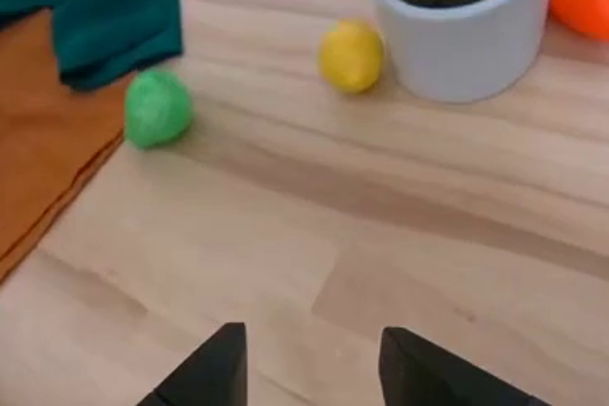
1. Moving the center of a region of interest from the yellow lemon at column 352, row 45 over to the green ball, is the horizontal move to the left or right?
Left
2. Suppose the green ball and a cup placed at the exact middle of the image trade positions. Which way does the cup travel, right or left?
Left
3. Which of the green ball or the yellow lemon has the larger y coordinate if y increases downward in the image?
The green ball
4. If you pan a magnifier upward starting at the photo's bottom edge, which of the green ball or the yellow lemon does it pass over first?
The green ball
